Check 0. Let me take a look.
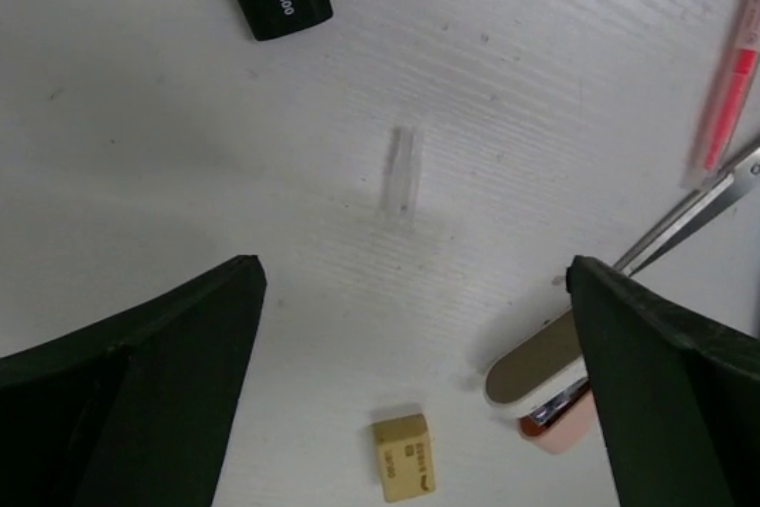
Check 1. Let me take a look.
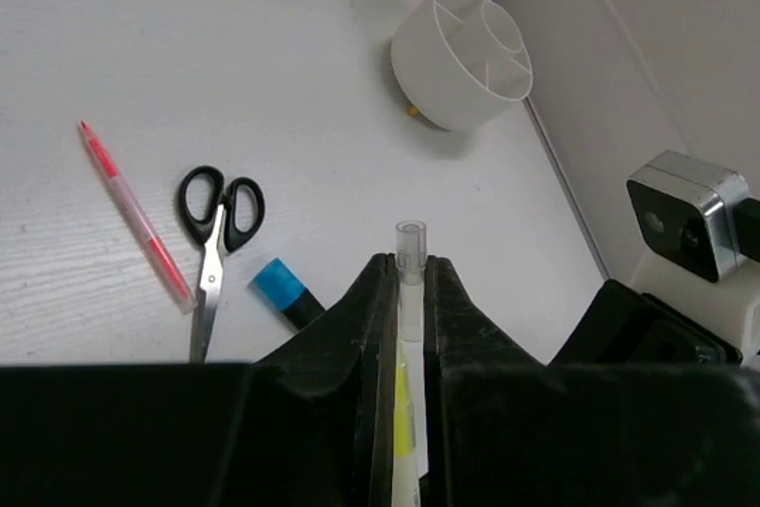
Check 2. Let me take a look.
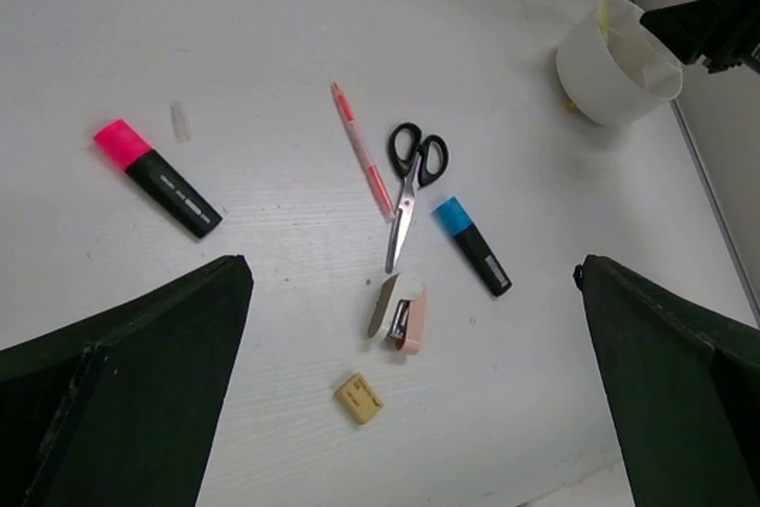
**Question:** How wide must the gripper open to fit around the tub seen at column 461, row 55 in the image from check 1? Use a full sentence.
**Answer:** The physical width of the tub seen at column 461, row 55 in the image from check 1 comes out to 147 mm.

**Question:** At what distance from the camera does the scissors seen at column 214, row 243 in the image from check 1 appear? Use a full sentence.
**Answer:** The range from the camera to the scissors seen at column 214, row 243 in the image from check 1 is 394 mm.

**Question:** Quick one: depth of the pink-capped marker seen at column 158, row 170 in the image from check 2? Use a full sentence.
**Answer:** The distance between the lens and the pink-capped marker seen at column 158, row 170 in the image from check 2 is 403 mm.

